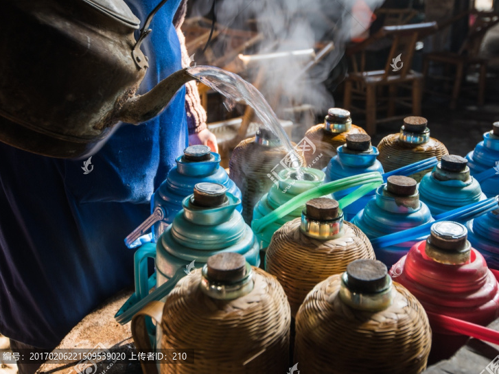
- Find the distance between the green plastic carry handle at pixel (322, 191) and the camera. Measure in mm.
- Somewhere near 1038 millimetres.
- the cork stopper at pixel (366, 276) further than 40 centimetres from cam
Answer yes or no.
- Yes.
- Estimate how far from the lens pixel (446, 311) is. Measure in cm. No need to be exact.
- 89 centimetres from the camera.
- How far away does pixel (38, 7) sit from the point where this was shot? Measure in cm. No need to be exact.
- I'd estimate 90 centimetres.
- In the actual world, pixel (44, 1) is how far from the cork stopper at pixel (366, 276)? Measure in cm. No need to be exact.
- My estimate is 51 centimetres.
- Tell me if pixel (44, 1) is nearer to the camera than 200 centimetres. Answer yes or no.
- Yes.
